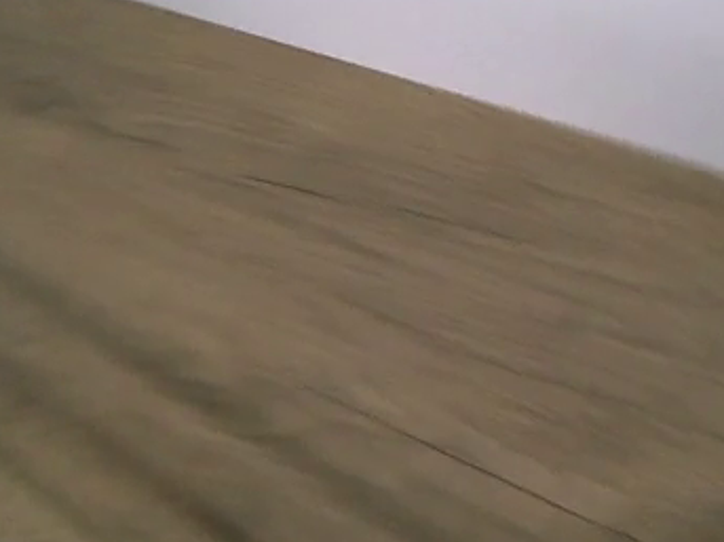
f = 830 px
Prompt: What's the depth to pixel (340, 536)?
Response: 0.320 m

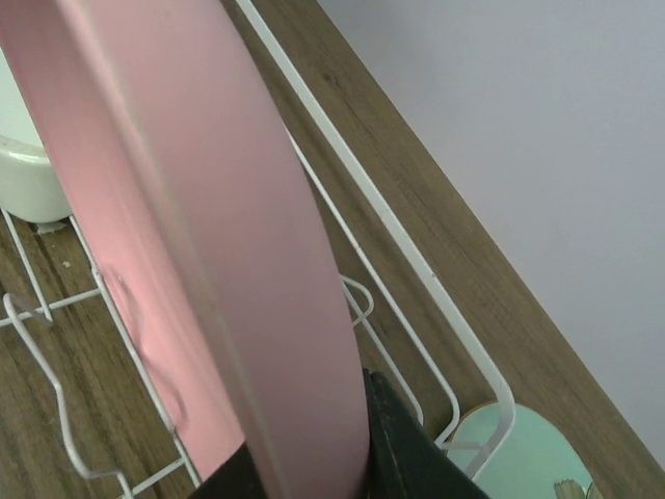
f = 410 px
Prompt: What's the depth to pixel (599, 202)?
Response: 0.431 m

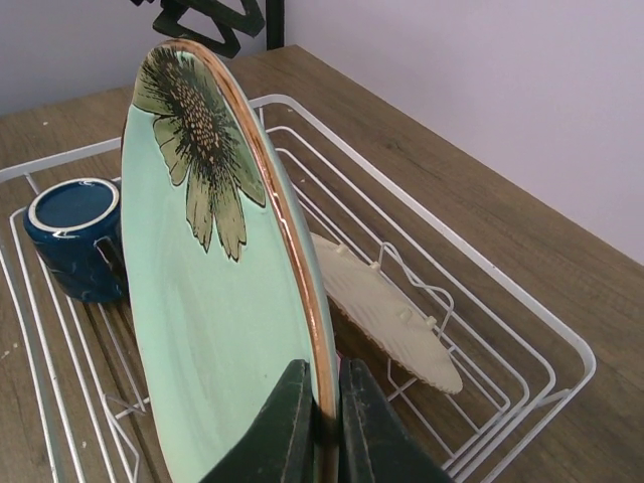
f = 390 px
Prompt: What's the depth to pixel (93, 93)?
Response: 0.701 m

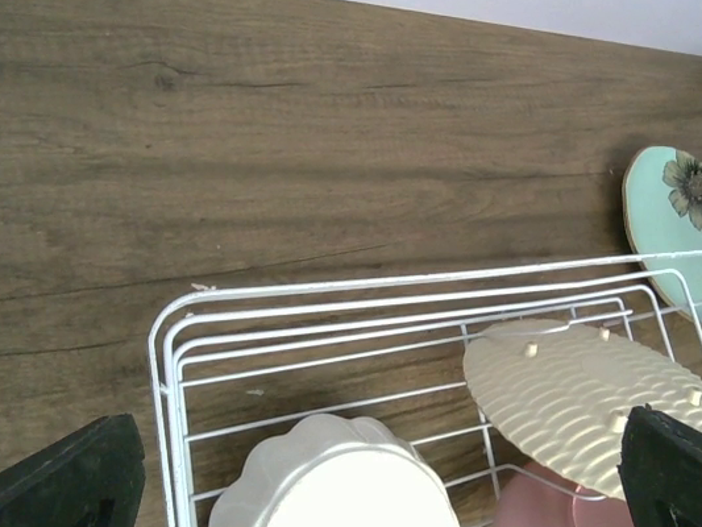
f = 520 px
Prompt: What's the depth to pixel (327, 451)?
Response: 0.266 m

